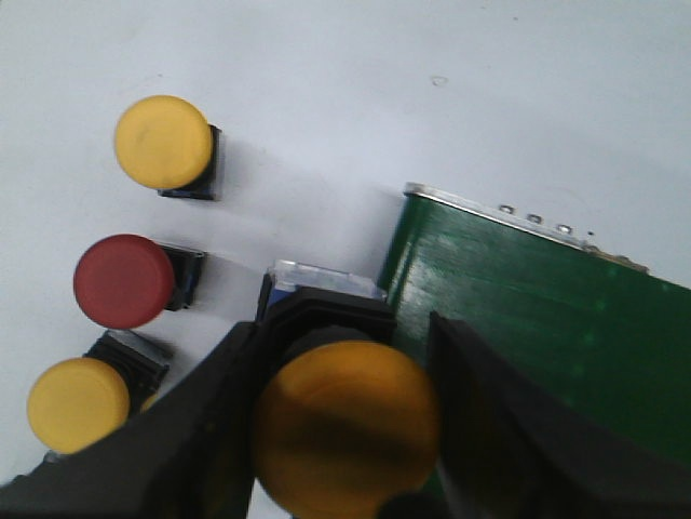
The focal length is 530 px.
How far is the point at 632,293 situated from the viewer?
23.5cm

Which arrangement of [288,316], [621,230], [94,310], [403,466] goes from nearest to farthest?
1. [403,466]
2. [288,316]
3. [94,310]
4. [621,230]

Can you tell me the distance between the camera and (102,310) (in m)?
0.209

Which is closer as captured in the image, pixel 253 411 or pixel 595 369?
pixel 253 411

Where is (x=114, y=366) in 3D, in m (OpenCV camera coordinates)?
(-0.104, 0.058, 0.239)

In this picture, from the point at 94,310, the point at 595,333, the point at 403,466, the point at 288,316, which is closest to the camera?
the point at 403,466

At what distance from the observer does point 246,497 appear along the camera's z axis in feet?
0.345

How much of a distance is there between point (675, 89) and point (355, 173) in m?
0.193

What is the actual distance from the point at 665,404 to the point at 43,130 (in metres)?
0.329

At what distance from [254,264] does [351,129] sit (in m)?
0.092

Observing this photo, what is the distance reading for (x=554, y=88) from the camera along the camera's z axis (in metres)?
0.304

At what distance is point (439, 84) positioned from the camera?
0.298 metres

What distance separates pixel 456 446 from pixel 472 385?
0.050 feet

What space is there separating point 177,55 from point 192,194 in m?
0.080

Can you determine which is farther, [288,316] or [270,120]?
[270,120]

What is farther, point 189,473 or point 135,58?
point 135,58

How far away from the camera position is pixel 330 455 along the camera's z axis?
10.1cm

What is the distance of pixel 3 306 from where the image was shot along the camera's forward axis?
27.8 centimetres

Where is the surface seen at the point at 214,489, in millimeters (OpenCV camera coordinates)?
(-21, 39, 83)

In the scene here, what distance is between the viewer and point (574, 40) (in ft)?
0.999

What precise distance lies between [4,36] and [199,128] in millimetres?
146

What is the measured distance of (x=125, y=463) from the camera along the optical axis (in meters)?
0.066

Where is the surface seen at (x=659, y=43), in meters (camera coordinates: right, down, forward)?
(0.181, -0.111, 0.309)
